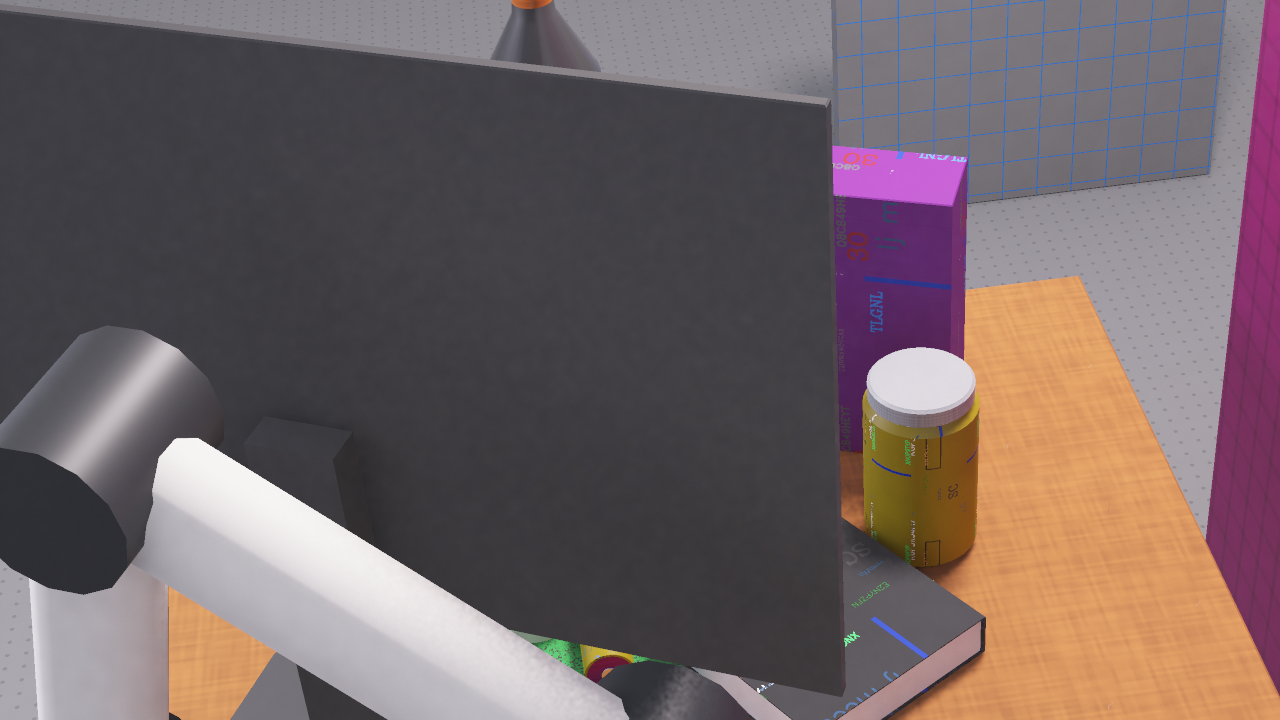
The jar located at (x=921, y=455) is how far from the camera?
By my estimate, the jar located at (x=921, y=455) is 1.41 meters from the camera.
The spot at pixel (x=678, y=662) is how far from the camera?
By my estimate, the spot at pixel (x=678, y=662) is 1.22 meters from the camera.
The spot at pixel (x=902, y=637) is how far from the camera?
By my estimate, the spot at pixel (x=902, y=637) is 1.38 meters from the camera.
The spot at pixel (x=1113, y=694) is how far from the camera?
By my estimate, the spot at pixel (x=1113, y=694) is 1.38 meters from the camera.
